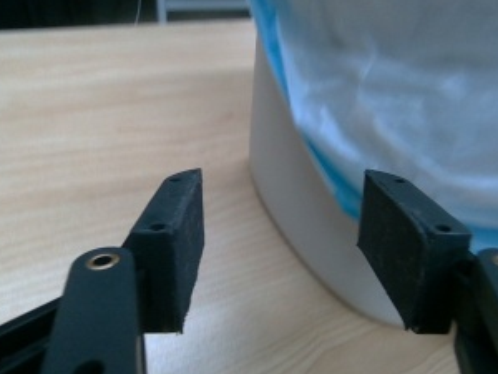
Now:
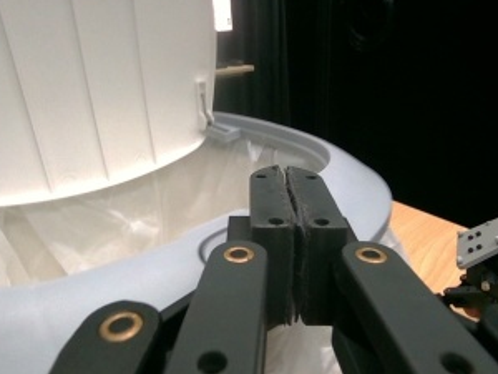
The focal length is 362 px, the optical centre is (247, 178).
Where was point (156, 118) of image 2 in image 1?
out of view
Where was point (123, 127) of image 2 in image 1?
out of view
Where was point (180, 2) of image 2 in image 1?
out of view
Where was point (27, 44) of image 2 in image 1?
out of view
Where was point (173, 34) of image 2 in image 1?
out of view
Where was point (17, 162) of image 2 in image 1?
out of view
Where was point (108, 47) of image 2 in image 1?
out of view
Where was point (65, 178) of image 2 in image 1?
out of view
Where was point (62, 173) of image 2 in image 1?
out of view
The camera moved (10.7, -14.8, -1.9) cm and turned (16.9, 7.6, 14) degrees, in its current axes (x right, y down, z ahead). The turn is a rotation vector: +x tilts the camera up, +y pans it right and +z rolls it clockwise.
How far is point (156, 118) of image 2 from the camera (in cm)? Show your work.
Match in image 1: out of view, so can't triangulate
Depth ≈ 23.6 cm
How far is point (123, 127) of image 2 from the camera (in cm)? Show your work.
Match in image 1: out of view, so can't triangulate
Depth ≈ 22.4 cm
